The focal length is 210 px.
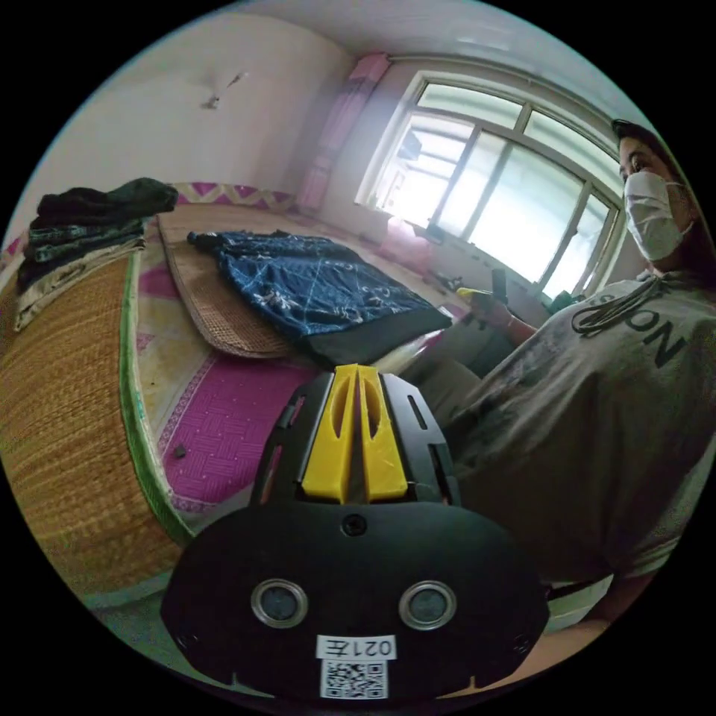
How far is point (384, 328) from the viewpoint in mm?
498

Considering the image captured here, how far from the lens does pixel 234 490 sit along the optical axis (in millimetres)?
169

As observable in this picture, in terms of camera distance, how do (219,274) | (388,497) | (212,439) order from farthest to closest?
(219,274) > (212,439) > (388,497)

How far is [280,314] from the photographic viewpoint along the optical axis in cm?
38.0

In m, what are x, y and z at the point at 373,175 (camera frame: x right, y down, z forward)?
(0.116, -2.066, 1.765)

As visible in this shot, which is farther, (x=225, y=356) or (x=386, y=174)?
(x=386, y=174)

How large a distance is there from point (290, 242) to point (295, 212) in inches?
84.56

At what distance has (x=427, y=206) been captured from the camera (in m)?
1.742

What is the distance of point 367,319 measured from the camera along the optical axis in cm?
48.1

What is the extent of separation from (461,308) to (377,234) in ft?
4.562

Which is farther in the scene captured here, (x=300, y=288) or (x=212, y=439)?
(x=300, y=288)

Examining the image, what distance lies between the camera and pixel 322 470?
6.6cm

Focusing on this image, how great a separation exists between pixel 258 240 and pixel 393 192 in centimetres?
198.9

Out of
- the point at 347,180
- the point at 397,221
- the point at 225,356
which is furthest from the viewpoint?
the point at 347,180

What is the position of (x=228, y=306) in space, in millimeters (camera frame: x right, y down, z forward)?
(-260, -112, 352)

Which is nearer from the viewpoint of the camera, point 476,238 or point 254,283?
point 254,283

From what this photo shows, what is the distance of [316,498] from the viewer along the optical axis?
0.060m

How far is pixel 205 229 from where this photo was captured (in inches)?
27.33

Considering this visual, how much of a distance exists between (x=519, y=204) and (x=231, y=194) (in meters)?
2.893

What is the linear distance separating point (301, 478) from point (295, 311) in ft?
1.282

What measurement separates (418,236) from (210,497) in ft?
5.901

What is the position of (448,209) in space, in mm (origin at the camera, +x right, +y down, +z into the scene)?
(843, -1516, 1638)

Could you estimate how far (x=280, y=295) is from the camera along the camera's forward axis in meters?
0.435
